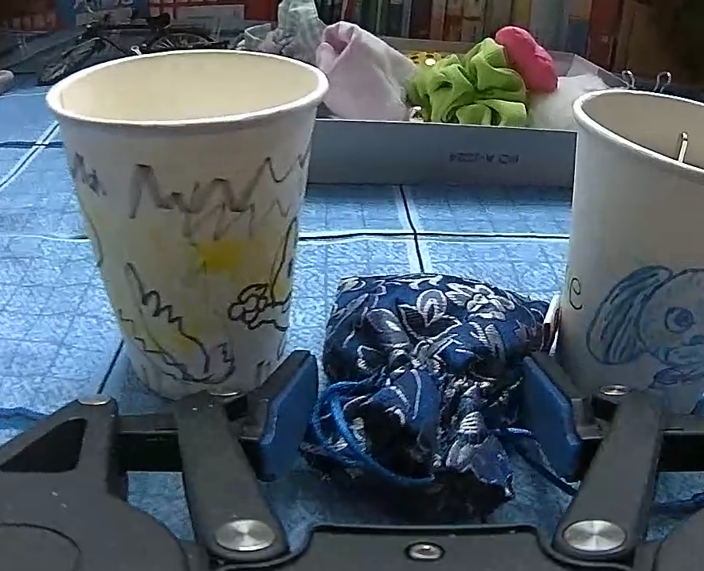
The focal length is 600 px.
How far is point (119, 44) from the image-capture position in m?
0.492

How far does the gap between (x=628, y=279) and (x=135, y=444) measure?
0.410 feet

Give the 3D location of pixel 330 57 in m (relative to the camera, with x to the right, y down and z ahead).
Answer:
(-0.015, -0.138, 0.344)

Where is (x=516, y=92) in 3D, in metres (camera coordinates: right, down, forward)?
(0.094, -0.111, 0.321)

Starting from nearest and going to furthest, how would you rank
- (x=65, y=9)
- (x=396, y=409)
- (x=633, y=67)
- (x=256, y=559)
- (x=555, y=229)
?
(x=256, y=559)
(x=396, y=409)
(x=555, y=229)
(x=65, y=9)
(x=633, y=67)

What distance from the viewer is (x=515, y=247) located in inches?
10.12

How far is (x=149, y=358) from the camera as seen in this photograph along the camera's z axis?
17.0 cm

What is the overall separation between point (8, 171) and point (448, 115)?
0.260 m

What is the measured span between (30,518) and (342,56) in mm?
309

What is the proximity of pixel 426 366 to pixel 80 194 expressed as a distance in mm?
98

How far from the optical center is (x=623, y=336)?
156mm

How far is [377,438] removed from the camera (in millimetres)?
130

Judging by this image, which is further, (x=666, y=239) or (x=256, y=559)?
(x=666, y=239)

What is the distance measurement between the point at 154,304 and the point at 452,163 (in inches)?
7.55

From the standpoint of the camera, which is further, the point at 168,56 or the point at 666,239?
the point at 168,56

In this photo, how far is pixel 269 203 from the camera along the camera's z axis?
0.148 meters

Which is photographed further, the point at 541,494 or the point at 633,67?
the point at 633,67

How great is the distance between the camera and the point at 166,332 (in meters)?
0.161

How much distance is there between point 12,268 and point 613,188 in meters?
0.230

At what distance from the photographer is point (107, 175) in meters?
0.131

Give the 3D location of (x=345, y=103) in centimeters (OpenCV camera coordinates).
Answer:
(-0.5, -10.6, 33.9)

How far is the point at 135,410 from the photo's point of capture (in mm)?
171

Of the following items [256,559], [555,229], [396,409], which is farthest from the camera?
[555,229]
